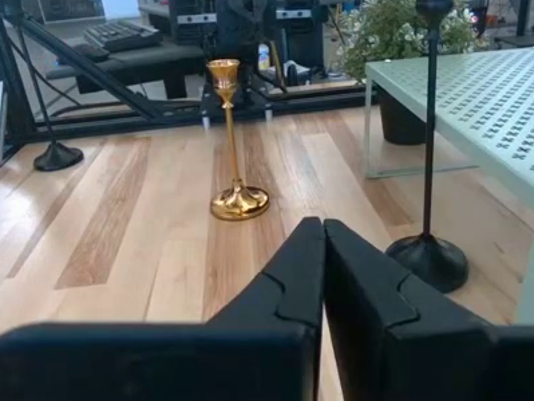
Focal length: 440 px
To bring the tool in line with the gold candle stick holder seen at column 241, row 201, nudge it left.
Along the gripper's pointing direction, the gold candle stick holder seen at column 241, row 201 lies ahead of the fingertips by 13 in.
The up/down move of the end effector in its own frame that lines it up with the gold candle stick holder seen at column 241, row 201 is 6 in down.
